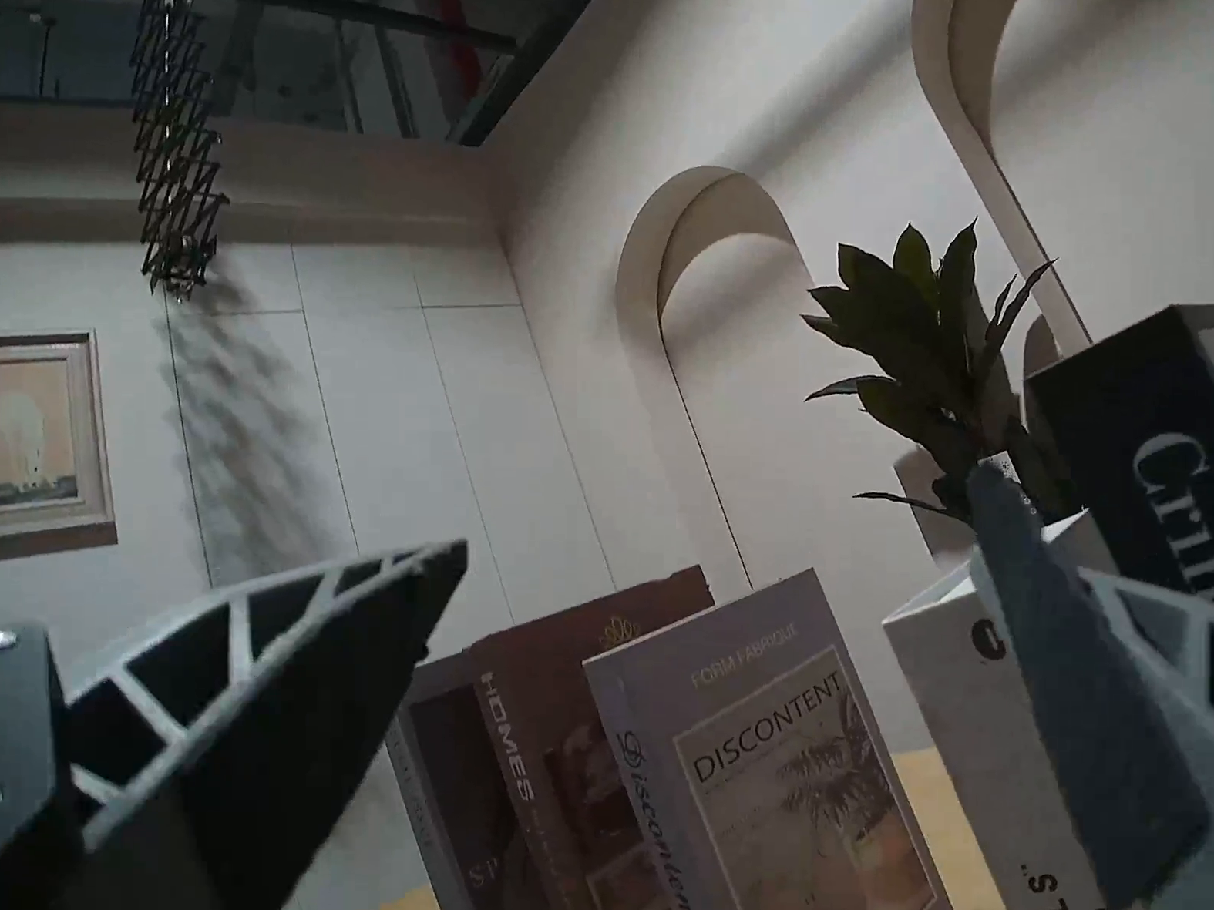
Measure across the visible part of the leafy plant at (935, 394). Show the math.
Actual size ≈ 59.4 cm
Endpoints: (918, 233), (949, 516)
Size in pixels = sqrt((949 - 918)^2 + (516 - 233)^2) = 285 px
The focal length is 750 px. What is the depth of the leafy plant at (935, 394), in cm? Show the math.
Distance = focal length * actual size / size in pixels = 750 * 59.4 / 285 = 156.3 cm
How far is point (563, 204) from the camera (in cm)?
270.3
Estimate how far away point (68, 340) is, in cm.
178.8
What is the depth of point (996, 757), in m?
0.219
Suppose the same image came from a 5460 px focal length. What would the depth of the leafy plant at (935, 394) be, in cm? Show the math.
Distance = focal length * actual size / size in pixels = 5460 * 59.4 / 285 = 1138.0 cm
